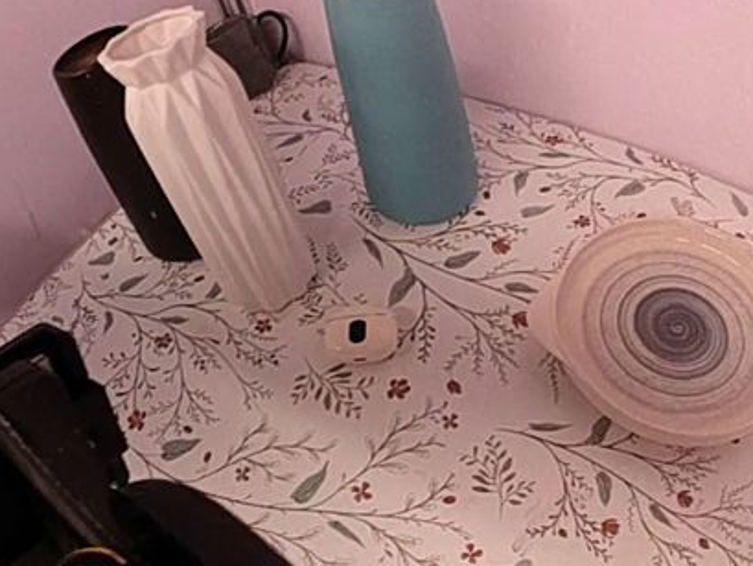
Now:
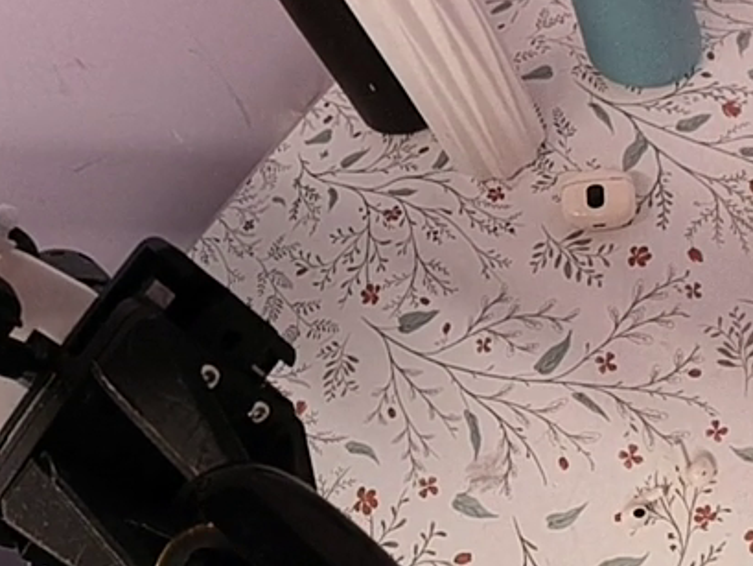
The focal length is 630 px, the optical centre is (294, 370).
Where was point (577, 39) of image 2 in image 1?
[358, 176]
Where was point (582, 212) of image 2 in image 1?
[344, 347]
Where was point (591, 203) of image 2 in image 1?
[353, 338]
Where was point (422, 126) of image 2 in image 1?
[197, 256]
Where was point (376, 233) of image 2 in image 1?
[146, 359]
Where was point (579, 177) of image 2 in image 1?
[344, 312]
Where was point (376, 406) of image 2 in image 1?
hidden
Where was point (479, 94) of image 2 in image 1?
[251, 230]
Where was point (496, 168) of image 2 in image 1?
[265, 301]
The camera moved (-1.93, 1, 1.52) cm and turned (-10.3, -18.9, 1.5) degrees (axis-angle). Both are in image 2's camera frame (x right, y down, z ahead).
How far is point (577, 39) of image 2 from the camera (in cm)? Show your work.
In image 1: (358, 176)
Lens distortion: too large to triangulate
Depth ~ 46.5 cm
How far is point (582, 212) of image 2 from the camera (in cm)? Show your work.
In image 1: (344, 347)
Lens distortion: too large to triangulate
Depth ~ 38.6 cm
